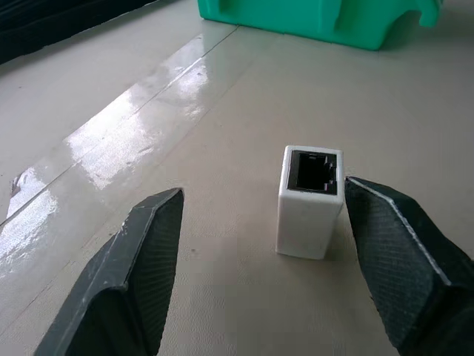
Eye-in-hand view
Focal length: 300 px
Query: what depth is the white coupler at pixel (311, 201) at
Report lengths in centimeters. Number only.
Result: 7.9
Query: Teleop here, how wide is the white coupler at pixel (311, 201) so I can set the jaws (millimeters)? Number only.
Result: 17
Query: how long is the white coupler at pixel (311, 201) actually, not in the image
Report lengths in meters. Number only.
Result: 0.038
